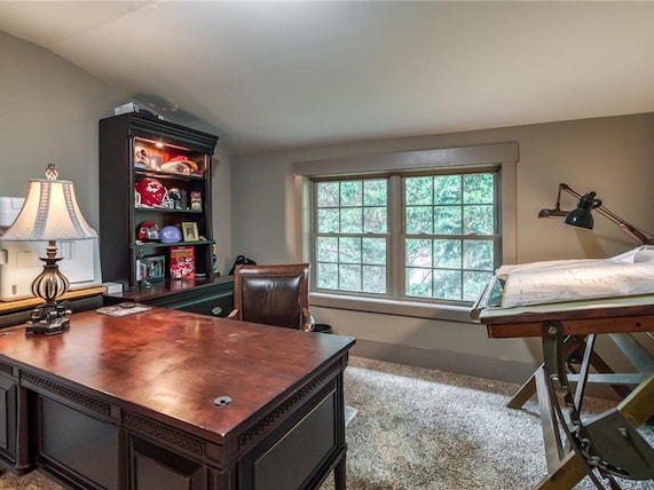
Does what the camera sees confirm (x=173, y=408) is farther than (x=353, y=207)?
No

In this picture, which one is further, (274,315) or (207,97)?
(207,97)

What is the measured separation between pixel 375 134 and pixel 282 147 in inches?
39.7

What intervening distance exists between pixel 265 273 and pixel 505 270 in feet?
5.07

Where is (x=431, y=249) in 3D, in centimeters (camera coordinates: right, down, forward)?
(94, 4, 313)

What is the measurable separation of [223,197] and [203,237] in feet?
2.10

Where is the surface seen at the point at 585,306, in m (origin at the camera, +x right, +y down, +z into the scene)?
(0.83, 0.20, 1.10)

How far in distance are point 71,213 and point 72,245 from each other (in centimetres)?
73

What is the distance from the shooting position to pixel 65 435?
4.45 feet

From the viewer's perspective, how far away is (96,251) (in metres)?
2.49

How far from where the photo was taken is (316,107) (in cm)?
277

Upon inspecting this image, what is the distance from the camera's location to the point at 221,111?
3.06 meters

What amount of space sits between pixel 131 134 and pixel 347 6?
188 cm

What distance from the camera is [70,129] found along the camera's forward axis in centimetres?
273

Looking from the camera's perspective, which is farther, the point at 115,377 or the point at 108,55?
the point at 108,55

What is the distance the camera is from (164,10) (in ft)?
6.65

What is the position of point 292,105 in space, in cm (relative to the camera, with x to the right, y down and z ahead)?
(-27, -111, 280)

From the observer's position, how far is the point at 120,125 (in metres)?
2.75

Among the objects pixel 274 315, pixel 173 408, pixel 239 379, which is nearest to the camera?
pixel 173 408

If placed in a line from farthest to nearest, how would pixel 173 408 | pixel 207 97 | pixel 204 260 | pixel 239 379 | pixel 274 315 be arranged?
pixel 204 260
pixel 207 97
pixel 274 315
pixel 239 379
pixel 173 408

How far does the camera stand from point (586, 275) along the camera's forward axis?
140 cm

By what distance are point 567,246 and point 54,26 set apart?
3.77 metres

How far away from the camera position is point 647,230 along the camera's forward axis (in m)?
2.29
